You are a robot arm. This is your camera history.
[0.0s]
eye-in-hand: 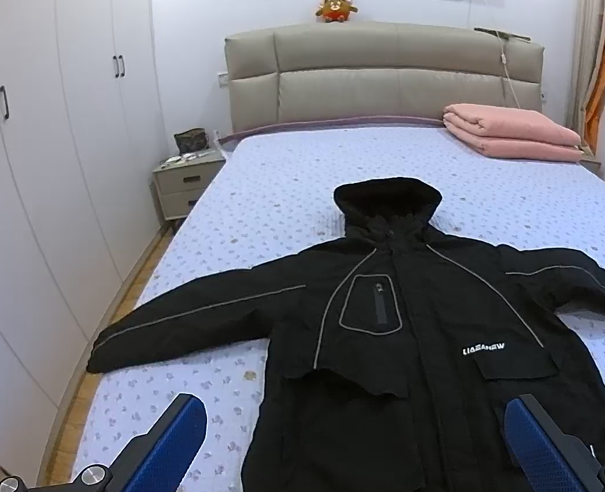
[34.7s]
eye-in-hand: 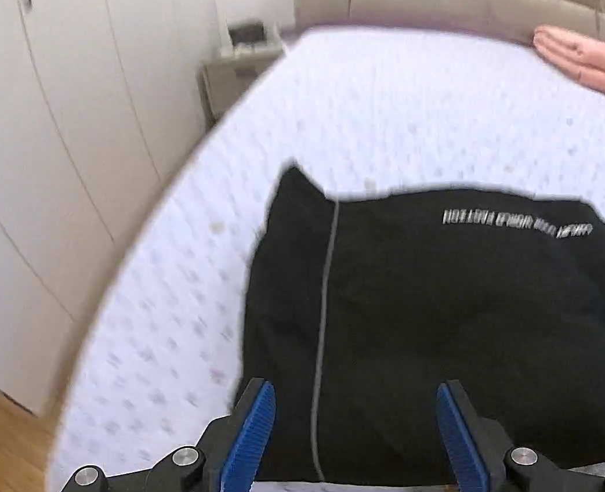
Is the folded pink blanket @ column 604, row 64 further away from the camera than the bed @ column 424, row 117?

yes

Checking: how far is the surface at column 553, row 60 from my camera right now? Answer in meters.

1.14

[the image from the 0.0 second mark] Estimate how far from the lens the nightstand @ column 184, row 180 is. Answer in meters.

2.10

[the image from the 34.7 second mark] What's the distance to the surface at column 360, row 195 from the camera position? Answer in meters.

0.54

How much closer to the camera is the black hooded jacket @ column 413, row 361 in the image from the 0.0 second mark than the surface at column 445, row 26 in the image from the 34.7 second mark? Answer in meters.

0.96

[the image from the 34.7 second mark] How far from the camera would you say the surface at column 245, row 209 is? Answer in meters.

0.55

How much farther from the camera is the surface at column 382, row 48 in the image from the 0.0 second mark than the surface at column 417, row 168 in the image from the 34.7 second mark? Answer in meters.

1.14

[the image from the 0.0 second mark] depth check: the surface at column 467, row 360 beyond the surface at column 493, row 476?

yes

